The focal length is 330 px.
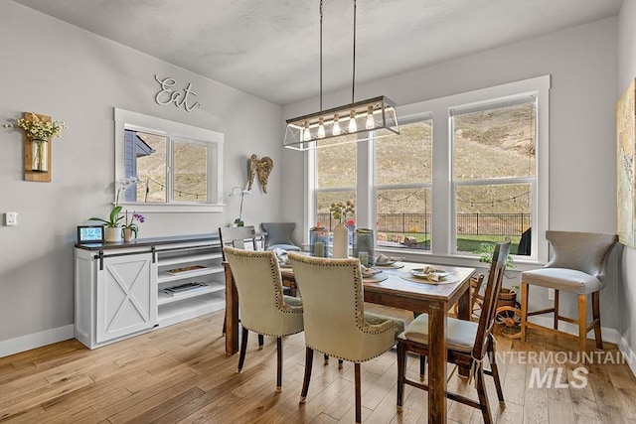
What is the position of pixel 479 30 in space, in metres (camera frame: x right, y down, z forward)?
(1.56, -1.76, 3.16)

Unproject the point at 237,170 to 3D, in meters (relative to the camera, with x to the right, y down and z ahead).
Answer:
(-1.16, -0.60, 4.67)

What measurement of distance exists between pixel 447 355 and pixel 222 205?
135 inches

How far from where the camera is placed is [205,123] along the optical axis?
4250 mm

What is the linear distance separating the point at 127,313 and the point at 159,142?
6.39 feet

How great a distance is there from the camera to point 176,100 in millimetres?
3932

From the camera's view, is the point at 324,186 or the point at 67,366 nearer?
the point at 67,366

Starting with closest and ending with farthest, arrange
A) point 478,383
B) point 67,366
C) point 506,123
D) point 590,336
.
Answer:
point 478,383 → point 67,366 → point 590,336 → point 506,123

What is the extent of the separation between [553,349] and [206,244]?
11.5 ft

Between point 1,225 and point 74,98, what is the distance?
4.23 ft

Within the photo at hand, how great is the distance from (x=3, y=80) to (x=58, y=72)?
41cm

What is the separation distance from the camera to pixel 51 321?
9.77 feet

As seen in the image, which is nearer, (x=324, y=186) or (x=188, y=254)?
(x=188, y=254)

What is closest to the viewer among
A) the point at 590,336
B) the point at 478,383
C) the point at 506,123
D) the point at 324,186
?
the point at 478,383

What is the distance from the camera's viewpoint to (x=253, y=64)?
387 cm

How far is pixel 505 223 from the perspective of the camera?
11.8 feet

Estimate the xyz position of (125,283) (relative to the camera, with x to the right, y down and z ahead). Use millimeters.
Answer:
(-1772, 660, 3014)

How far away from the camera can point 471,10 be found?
9.30 ft

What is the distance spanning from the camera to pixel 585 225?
122 inches

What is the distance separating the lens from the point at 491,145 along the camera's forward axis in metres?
3.67

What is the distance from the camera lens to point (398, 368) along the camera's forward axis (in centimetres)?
196

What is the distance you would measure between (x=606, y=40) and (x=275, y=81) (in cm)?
351
